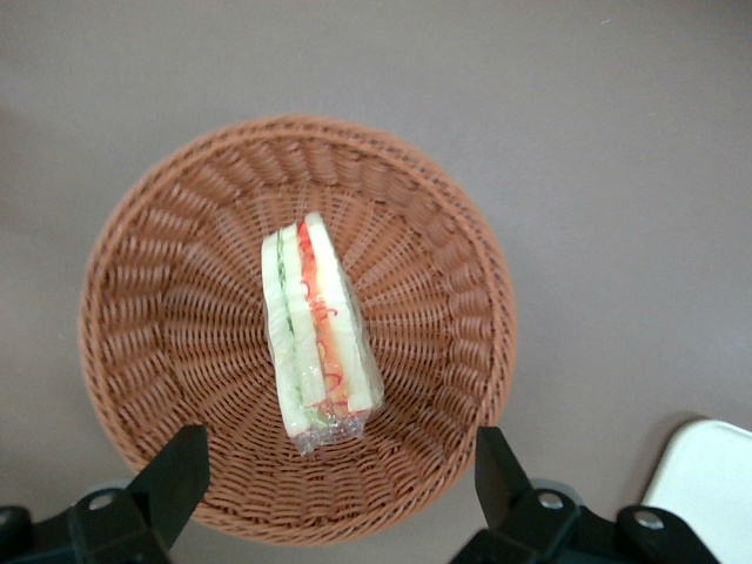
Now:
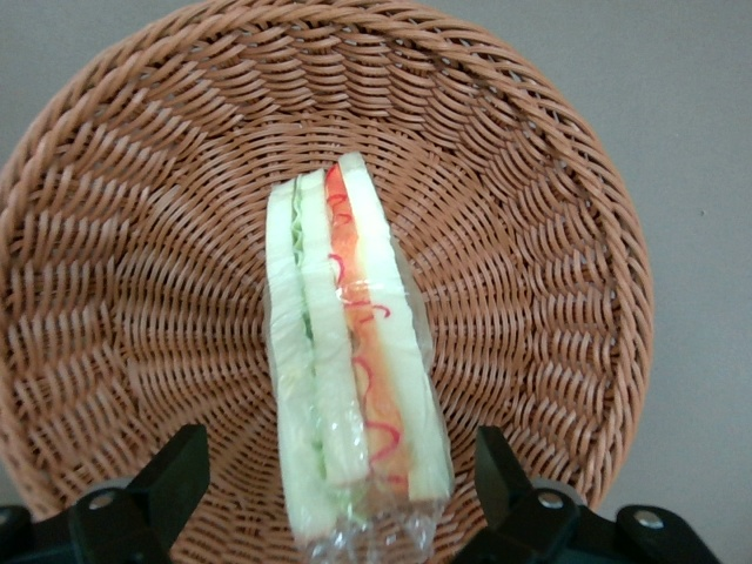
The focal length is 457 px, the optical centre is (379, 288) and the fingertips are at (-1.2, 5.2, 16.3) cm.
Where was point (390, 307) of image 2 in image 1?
[337, 309]
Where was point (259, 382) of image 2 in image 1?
[265, 368]
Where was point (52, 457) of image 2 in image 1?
[134, 426]
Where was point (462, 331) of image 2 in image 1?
[399, 323]
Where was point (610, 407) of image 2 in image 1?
[492, 364]
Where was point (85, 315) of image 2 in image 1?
[145, 332]
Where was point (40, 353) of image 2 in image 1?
[121, 358]
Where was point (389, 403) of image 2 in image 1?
[336, 362]
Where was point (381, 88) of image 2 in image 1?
[330, 168]
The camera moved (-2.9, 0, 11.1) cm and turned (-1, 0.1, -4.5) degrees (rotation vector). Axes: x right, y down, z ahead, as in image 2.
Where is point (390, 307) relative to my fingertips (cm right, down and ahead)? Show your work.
Match in image 1: (337, 309)
Lens distortion: small
With the camera's turn undone = (337, 309) rotated by (1, -0.1, 4.5) degrees = (335, 298)
Parallax in x = 335 − 390 = -55 px
Pixels from centre = 335 − 379 = -44 px
Depth = (focal length × move right − pixels from centre × move ahead) ÷ parallax = (457 × (-2.9) − (-44) × 11.1) ÷ (-55) = (-1325.3 − (-488.4)) ÷ (-55) = -836.9 ÷ (-55) = 15.2 cm
Right of the camera = (x − centre x) × depth ÷ focal length = (390 − 379) × 15.2 ÷ 457 = 0.4 cm
Down from the camera = (y − centre y) × depth ÷ focal length = (307 − 288) × 15.2 ÷ 457 = 0.6 cm
Offset = (right, down, depth) − fingertips = (0.4, 0.6, 15.2) − (-1.2, 5.2, 16.3) = (1.6, -4.6, -1.1) cm
If I closed now, would that point be between the fingertips? no
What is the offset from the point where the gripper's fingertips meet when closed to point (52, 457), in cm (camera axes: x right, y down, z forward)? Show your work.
Match in image 1: (134, 426)
Lens distortion: small
With the camera's turn undone = (134, 426) rotated by (1, -0.1, 4.5) degrees = (124, 398)
Parallax in x = 124 − 52 = 72 px
Pixels from centre = 124 − 379 = -255 px
Depth = (focal length × move right − pixels from centre × move ahead) ÷ parallax = (457 × (-2.9) − (-255) × 11.1) ÷ 72 = (-1325.3 − (-2830.5)) ÷ 72 = 1505.2 ÷ 72 = 20.9 cm
Right of the camera ≈ -15.1 cm
Down from the camera ≈ 7.8 cm
Offset = (right, down, depth) − fingertips = (-15.1, 7.8, 20.9) − (-1.2, 5.2, 16.3) = (-13.9, 2.6, 4.6) cm
If I closed now, would that point be between the fingertips? no
